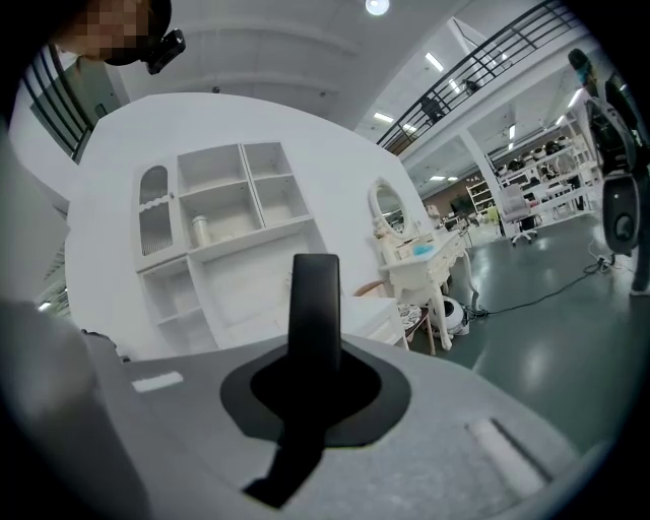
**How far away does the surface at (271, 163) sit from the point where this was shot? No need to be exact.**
Roughly 106 cm from the viewpoint.

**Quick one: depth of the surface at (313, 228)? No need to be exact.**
I'd estimate 92 cm.

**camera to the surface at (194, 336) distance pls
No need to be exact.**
It's roughly 68 cm from the lens.

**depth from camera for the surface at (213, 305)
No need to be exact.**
Roughly 73 cm.

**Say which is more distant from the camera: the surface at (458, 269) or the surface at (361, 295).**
The farther one is the surface at (458, 269).

